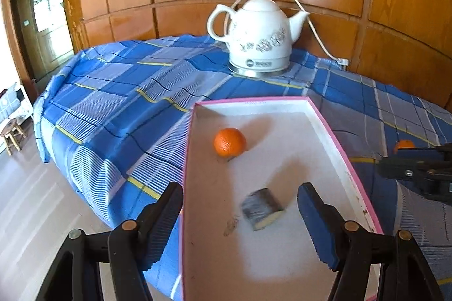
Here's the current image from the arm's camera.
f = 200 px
<question>If the orange @ 230,142 and the white kettle were towed in a line straight toward the camera, would the white kettle be in front?</question>
<answer>no</answer>
<question>If a function returns true when its first argument is nearer the camera, does `check(the orange @ 230,142, the white kettle)` return true?</question>
<answer>yes</answer>
<question>Does the pink-rimmed tray @ 332,139 appear somewhere other than left of the photo's centre?</question>
<answer>yes</answer>
